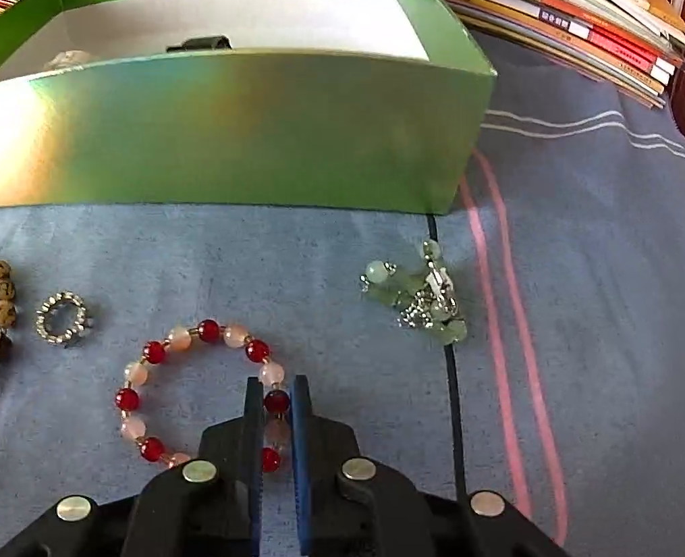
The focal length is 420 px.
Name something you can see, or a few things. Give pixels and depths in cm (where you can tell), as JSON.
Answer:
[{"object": "green box", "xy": [218, 136], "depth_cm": 14.1}, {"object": "small silver ring", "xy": [61, 321]}]

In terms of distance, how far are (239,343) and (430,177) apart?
0.320 ft

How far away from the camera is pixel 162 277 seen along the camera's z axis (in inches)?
5.94

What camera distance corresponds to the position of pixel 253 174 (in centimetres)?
15.8

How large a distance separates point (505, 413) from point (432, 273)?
5.8 cm

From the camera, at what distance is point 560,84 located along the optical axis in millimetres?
268

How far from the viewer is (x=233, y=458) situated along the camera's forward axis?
0.081m

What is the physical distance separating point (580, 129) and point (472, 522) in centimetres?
26.4

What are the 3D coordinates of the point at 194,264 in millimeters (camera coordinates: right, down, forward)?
(-58, -5, 156)

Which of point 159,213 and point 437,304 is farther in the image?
point 159,213

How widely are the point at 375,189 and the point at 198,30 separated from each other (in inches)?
9.00

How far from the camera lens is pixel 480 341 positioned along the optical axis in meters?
0.150

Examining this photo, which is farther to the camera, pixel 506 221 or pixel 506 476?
pixel 506 221

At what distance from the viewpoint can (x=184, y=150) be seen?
0.145m

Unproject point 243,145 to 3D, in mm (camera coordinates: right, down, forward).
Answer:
(-35, -49, 145)

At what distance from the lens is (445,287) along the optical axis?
0.145 metres

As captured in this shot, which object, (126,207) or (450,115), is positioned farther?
(126,207)

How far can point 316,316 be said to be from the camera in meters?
0.149
